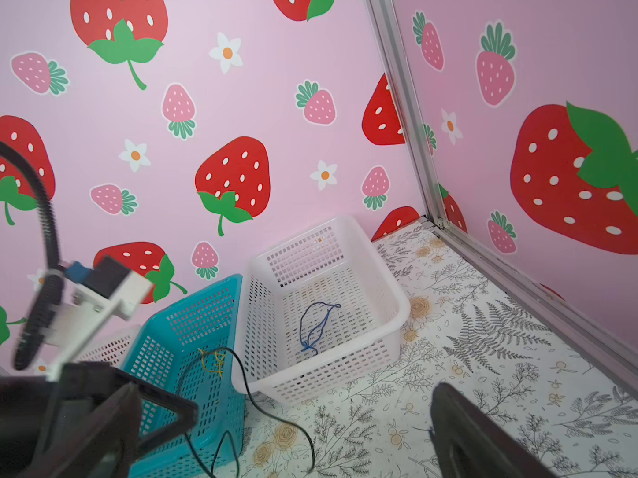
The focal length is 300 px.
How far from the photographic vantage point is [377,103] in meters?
0.64

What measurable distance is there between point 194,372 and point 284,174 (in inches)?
17.57

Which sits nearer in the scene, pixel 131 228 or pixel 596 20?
pixel 596 20

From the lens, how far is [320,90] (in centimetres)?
60.8

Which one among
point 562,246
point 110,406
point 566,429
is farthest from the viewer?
point 562,246

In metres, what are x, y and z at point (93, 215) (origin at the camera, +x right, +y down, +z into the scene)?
(-0.512, -0.050, 0.617)

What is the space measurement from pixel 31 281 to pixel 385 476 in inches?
33.10

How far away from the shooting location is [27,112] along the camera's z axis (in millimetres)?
518

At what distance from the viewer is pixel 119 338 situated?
0.66m

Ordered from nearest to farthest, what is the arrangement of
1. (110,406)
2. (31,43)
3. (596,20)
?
1. (110,406)
2. (596,20)
3. (31,43)

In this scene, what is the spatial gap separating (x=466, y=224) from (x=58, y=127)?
861 mm

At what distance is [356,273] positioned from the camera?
0.65m

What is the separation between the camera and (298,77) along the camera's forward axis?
58.9cm

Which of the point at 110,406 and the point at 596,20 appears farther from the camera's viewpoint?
the point at 596,20

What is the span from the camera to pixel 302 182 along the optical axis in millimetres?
676

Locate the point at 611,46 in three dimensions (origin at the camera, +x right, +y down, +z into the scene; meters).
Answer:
(0.233, -0.145, 0.264)

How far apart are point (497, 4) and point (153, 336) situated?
2.564ft

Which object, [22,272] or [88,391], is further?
[22,272]

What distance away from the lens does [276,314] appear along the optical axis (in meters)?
0.63

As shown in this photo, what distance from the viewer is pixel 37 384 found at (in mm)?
172

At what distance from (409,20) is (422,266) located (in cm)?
40.5

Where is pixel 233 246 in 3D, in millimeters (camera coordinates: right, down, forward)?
(-211, 16, 706)

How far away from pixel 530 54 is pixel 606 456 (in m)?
0.37
